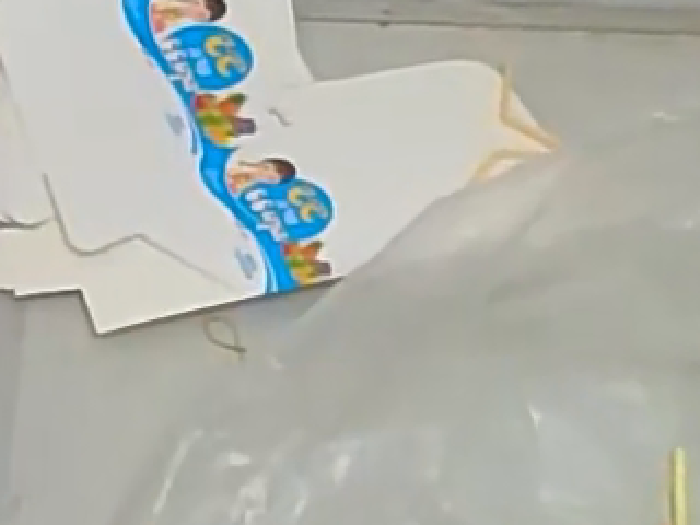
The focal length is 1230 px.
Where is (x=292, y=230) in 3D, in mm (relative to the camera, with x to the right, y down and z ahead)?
(-28, -15, 582)

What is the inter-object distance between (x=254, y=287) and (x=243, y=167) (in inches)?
3.34

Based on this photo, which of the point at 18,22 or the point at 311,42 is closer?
the point at 18,22

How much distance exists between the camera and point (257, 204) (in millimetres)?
591

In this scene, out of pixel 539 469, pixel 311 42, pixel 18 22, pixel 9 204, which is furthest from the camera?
pixel 311 42

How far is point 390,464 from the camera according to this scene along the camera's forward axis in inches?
18.31

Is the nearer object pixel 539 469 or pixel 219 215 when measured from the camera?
pixel 539 469

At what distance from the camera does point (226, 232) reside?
57.4 cm

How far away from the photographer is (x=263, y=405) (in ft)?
1.42

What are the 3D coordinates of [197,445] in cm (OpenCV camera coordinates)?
(-5.4, 6.5, 43.1)

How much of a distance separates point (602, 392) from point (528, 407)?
0.136 ft

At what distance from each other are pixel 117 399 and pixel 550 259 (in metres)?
0.19

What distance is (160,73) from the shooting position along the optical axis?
65.9 cm

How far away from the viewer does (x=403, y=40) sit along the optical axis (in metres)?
0.75

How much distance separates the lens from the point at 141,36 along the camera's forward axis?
0.68 meters

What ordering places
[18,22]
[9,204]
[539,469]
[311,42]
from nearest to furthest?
[539,469]
[9,204]
[18,22]
[311,42]

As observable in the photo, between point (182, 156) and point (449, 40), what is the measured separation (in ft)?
0.68

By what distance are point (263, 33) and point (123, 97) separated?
0.299 feet

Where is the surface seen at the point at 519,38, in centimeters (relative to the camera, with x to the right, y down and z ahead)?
(9.9, -13.3, 75.2)

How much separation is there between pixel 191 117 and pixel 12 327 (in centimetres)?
15.8

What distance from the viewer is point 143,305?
0.54 meters

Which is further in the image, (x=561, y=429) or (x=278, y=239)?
(x=278, y=239)

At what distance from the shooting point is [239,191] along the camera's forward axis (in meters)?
0.60
